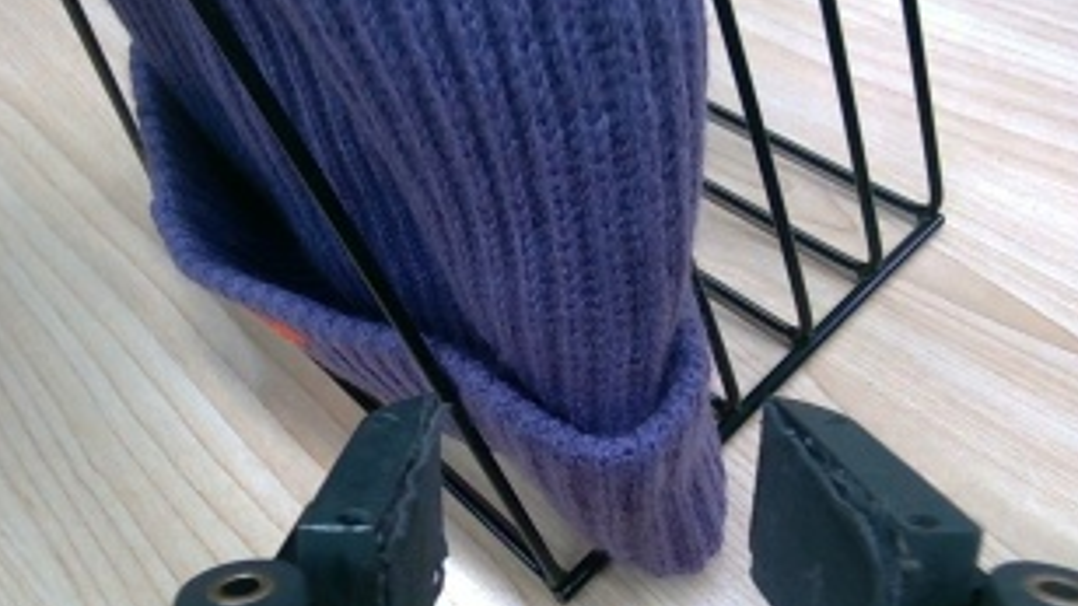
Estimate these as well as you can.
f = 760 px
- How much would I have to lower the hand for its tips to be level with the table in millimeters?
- 73 mm
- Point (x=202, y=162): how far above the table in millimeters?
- 48 mm
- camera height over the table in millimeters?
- 171 mm
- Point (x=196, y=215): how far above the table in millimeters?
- 46 mm
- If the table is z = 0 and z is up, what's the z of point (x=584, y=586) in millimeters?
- 0 mm
